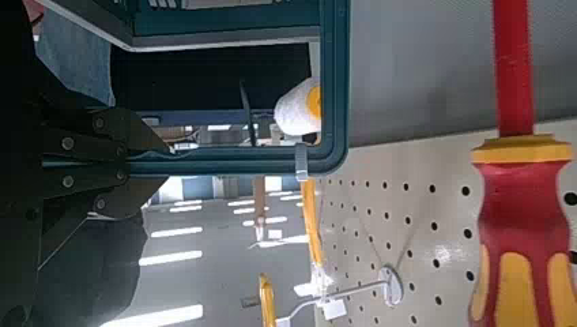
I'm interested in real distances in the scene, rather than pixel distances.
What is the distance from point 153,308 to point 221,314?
0.73m

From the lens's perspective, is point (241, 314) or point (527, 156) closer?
point (527, 156)

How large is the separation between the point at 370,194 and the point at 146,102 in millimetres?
1443

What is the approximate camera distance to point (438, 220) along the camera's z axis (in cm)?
22.2

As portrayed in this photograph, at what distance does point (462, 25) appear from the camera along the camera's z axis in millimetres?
228

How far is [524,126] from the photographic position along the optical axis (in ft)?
0.30

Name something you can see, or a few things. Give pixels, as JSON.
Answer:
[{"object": "handle", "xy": [334, 82]}]

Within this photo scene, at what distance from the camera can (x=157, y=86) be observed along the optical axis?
1.47m

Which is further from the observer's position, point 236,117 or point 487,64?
point 236,117

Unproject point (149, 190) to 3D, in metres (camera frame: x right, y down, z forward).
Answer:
(-0.063, 0.010, 0.131)

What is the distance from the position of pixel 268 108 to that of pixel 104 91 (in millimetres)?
860

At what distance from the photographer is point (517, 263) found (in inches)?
3.50

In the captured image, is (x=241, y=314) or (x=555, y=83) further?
(x=241, y=314)

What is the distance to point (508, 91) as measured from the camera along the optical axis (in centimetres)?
9.5

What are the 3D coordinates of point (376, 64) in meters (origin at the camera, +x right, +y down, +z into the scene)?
(0.099, -0.118, 0.339)

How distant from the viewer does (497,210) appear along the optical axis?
9.5 centimetres

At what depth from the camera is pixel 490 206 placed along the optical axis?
0.10m

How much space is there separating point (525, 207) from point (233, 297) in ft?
12.31
